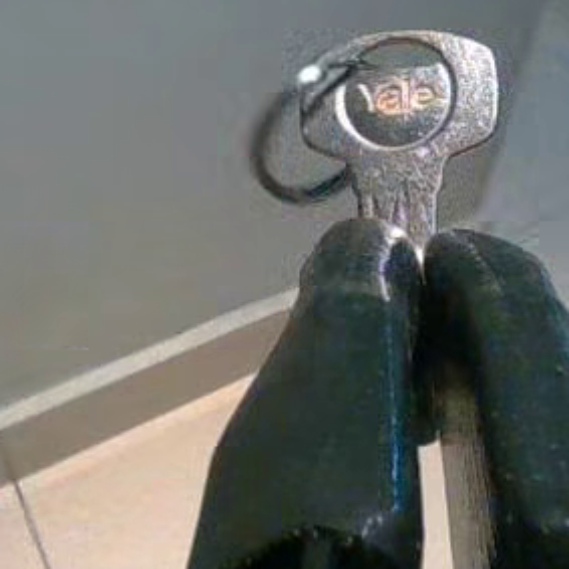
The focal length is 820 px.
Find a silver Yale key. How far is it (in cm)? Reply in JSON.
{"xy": [393, 123], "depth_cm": 11.8}
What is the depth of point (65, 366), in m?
0.763
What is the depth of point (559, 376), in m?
0.066
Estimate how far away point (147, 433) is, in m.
0.838
